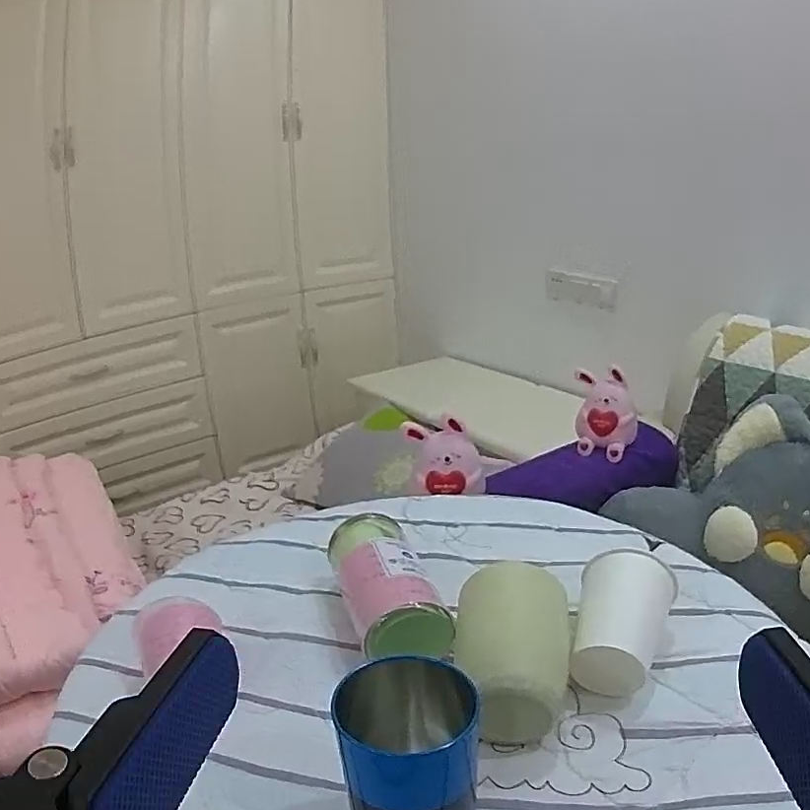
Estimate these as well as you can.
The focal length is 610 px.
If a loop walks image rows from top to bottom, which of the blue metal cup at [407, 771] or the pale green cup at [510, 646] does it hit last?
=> The blue metal cup
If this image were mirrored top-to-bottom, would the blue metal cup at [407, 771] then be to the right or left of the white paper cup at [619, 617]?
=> Left
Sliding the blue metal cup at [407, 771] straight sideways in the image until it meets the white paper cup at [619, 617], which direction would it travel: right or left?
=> Right
